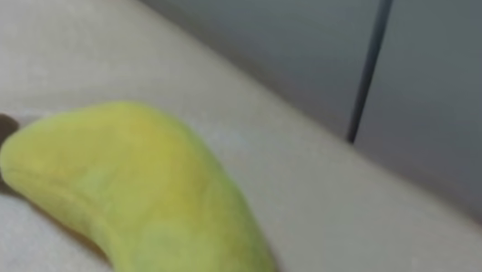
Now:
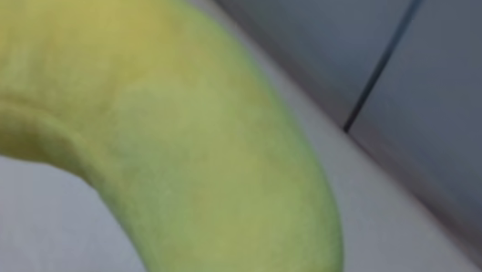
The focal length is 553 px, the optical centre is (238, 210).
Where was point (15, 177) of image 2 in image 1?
out of view
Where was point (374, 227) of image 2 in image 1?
[405, 257]
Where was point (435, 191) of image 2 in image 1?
out of view
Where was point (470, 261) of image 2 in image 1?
out of view
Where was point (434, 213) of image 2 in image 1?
out of view
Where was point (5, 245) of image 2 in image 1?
out of view
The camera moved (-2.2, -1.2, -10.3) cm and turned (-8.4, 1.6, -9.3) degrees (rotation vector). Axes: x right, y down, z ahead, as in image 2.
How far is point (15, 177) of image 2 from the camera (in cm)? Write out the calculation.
In image 1: out of view, so can't triangulate
Depth by eye ~ 29.2 cm
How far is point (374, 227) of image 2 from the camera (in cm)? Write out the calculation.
In image 1: (405, 257)
Lens distortion: small
Without the rotation = (405, 257) rotated by (8.4, -1.6, 9.3) degrees = (384, 201)
Parallax in y = 201 - 227 = -26 px
Pixels from centre = 201 - 210 = -9 px
Depth = (focal length * move down - pixels from centre * move ahead) / parallax = (553 * (-1.2) - (-9) * (-10.3)) / (-26) = (-663.6 - 92.7) / (-26) = -756.3 / (-26) = 29.1 cm
